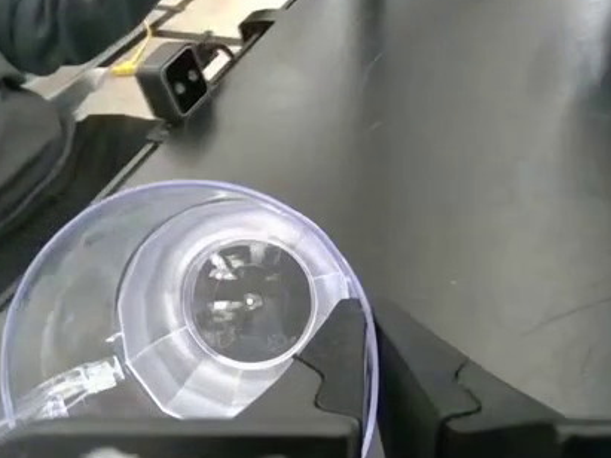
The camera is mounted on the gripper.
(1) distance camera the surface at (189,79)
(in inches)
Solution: ~15.4 in
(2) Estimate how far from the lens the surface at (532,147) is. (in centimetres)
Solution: ~32.0 cm
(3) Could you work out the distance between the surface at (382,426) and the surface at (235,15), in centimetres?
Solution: ~282.5 cm
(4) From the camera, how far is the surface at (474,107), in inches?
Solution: ~14.0 in
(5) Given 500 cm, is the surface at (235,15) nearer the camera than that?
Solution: yes
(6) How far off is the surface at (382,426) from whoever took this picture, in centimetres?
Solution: ~8.8 cm
